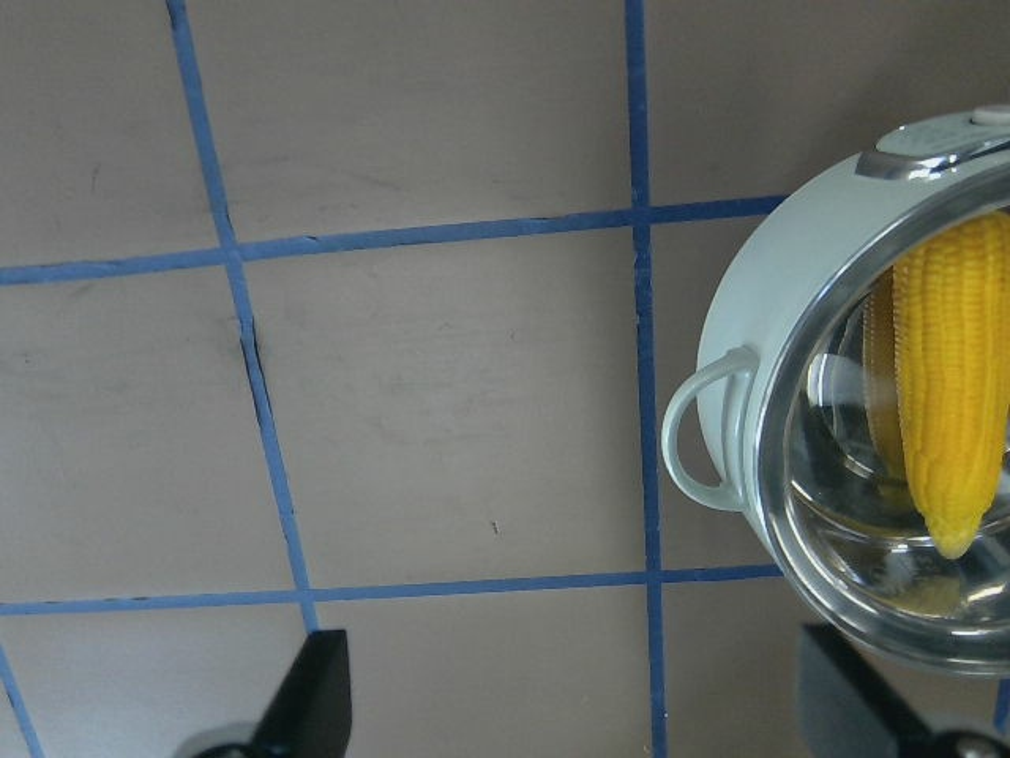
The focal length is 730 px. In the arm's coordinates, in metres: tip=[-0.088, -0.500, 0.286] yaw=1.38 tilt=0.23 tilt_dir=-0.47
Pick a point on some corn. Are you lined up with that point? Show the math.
Corn: at (952, 280)
Where the gripper would land: (560, 322)
Gap right in the picture ≈ 0.174 m
Gap up in the picture ≈ 0.043 m
Picture right, in the arm's axes = (cos(yaw), sin(yaw)) = (cos(1.38), sin(1.38)) = (0.190, 0.982)
Picture up, in the arm's axes = (-sin(yaw), cos(yaw)) = (-0.982, 0.190)
Move = gap right · picture right + gap up · picture up = 0.174 · (0.190, 0.982) + 0.043 · (-0.982, 0.190) = (-0.009, 0.179) m
Target = tip + move = (-0.088, -0.500) + (-0.009, 0.179) = (-0.097, -0.321) m
Distance to move = √((-0.009)² + 0.179²) = 0.179 m
Lined up (within 0.02 m)? 0.179 ≥ 0.02, so no
